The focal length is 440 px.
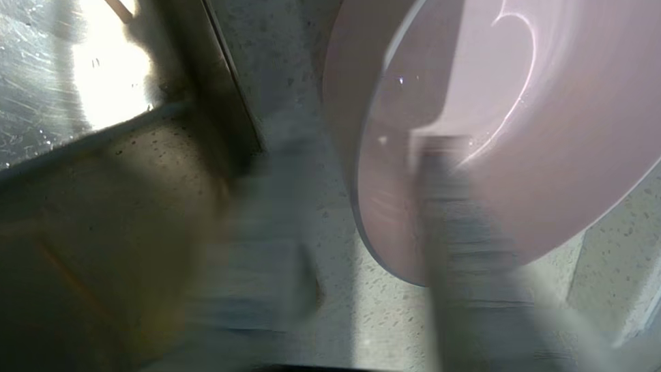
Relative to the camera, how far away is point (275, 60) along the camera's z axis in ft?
0.412

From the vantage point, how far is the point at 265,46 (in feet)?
0.402

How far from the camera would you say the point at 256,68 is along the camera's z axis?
12.7 cm

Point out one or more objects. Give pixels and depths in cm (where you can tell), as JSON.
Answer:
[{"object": "pale pink bowl", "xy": [562, 75]}, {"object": "counter", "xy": [289, 20], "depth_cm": 12.0}]

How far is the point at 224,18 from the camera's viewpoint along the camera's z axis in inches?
4.52

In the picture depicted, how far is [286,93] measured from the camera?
13.2cm

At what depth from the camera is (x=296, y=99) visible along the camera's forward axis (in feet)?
0.438

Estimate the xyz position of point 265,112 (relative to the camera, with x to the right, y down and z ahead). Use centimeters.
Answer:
(-2.0, -2.2, 13.3)

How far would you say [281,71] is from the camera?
12.8 centimetres

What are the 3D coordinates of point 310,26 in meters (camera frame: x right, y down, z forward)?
(-0.006, -0.044, 0.122)

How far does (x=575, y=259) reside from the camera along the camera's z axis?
28.1 cm
